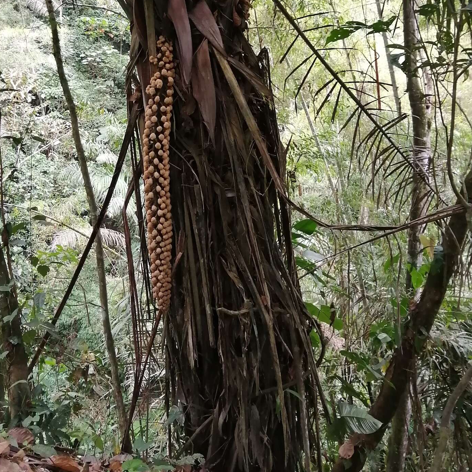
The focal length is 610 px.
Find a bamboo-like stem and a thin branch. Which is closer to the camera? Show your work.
Bamboo-like stem: at (90, 196), depth: about 284.4 cm
Thin branch: at (92, 235), depth: about 217.3 cm
Compare the depths: 217.3 < 284.4
Closer: thin branch
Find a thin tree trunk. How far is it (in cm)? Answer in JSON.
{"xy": [416, 214], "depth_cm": 295.6}
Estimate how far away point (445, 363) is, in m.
2.902
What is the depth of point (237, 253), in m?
2.084
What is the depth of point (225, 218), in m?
2.095
